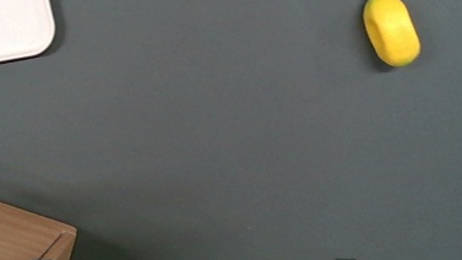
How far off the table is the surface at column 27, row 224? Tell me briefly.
Its height is 0.033 m.

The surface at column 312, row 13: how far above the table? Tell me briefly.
Its height is 0.000 m.

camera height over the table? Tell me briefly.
The camera is at 0.567 m.

